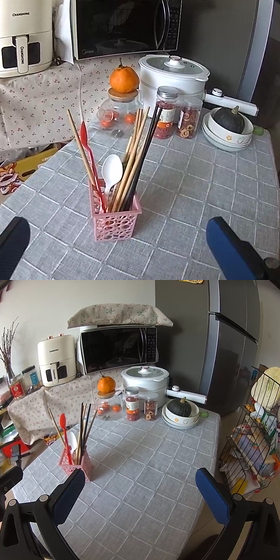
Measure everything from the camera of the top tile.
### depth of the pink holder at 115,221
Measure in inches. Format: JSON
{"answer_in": 12.9}

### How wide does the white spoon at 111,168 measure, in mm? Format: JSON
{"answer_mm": 35}

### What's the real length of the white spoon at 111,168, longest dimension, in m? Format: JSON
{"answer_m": 0.055}

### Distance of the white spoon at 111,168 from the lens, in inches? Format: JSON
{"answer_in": 13.6}

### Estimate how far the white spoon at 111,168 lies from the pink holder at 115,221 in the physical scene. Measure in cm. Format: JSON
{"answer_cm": 8.7}

